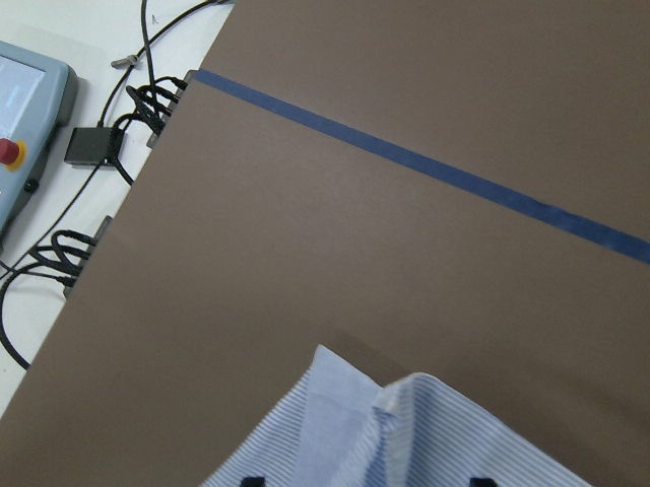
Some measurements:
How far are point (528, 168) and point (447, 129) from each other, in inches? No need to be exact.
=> 2
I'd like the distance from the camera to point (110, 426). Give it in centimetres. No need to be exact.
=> 31
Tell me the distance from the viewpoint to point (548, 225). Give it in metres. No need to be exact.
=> 0.24
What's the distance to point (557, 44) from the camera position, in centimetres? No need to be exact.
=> 26
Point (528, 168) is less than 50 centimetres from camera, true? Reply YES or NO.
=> YES
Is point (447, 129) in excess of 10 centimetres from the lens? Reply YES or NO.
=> YES
